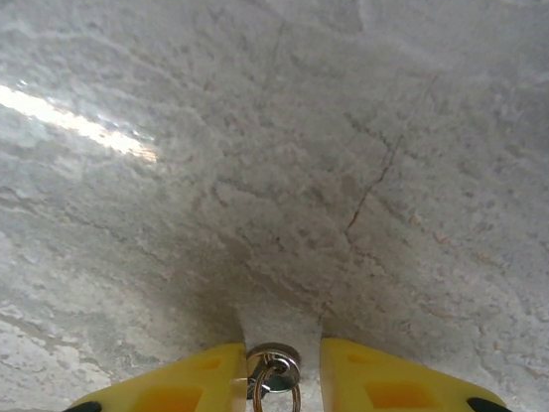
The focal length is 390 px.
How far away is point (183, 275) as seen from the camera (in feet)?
0.268

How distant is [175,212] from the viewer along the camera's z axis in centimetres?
7.4

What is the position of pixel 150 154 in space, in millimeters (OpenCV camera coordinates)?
(-22, -9, 69)

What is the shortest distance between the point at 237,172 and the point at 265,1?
0.091 feet

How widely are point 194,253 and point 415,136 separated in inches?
1.88

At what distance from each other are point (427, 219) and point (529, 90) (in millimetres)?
28

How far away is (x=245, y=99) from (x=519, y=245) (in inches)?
2.44

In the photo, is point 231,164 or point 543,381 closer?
point 231,164

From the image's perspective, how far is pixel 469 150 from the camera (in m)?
0.068

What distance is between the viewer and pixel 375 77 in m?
0.062

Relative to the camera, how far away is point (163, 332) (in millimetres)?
90

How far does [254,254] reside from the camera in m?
0.079

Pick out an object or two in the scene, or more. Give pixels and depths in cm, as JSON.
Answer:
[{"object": "key", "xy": [272, 375], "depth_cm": 9.4}]

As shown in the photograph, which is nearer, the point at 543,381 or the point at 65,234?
the point at 65,234

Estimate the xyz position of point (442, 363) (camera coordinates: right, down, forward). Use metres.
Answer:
(0.042, 0.039, 0.095)

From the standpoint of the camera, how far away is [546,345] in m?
0.092

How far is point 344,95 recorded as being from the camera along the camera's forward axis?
64 mm
